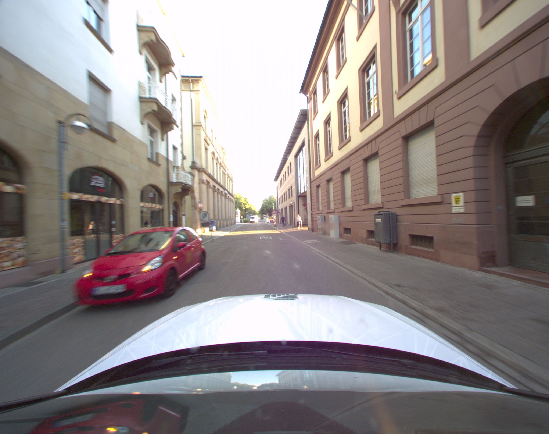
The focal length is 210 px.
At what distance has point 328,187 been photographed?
50.2 feet

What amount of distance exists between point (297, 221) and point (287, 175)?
12.9 meters

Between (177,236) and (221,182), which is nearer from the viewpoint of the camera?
(177,236)

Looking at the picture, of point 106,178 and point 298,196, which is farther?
point 298,196

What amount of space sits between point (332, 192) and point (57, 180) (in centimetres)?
1296

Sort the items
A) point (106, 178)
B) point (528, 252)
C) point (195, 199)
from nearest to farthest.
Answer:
point (528, 252)
point (106, 178)
point (195, 199)

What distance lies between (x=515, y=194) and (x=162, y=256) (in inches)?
333

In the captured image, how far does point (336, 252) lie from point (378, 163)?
4.11 meters

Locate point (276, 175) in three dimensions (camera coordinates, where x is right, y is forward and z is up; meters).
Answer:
(-0.54, 48.86, 9.53)

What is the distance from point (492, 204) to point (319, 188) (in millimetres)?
12918

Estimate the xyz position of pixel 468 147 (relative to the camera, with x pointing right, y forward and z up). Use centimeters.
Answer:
(457, 494, 161)

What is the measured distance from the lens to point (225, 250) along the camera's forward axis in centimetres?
1054

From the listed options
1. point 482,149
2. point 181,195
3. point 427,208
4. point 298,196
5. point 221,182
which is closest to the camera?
point 482,149

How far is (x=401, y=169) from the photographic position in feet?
23.7

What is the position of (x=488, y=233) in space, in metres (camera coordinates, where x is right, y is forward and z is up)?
(4.98, 4.88, -0.41)

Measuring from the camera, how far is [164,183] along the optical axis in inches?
549

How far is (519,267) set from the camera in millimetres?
4466

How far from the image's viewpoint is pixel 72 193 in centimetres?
723

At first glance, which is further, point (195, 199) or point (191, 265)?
point (195, 199)

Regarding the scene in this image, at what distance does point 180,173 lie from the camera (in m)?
15.2

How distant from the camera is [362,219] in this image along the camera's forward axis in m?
10.1

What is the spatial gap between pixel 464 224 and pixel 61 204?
37.1 feet

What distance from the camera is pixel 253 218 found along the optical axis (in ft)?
221
